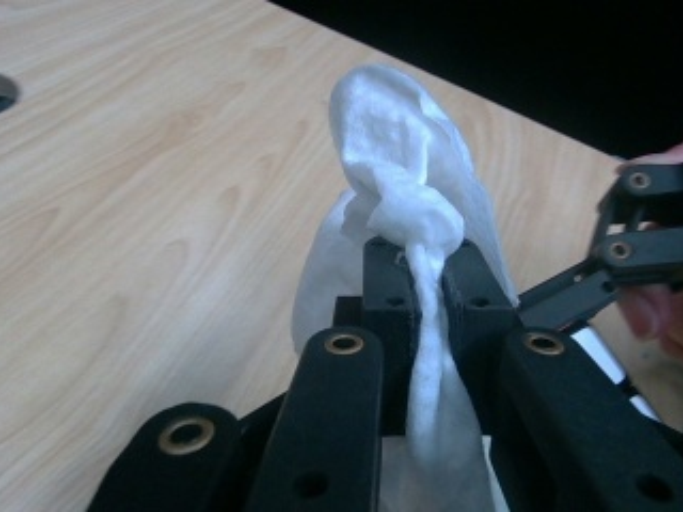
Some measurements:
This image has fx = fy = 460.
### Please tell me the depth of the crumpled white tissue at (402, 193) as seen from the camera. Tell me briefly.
I'd estimate 0.095 meters.

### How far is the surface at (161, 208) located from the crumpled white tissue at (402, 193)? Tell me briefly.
I'd say 0.199 meters.

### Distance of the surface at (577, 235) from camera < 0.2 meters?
Nope

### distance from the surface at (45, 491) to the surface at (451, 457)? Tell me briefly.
Estimated: 0.166 meters.

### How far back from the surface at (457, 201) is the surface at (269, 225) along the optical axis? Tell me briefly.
The surface at (269, 225) is farther by 0.159 meters.

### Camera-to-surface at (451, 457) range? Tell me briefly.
About 0.072 meters.

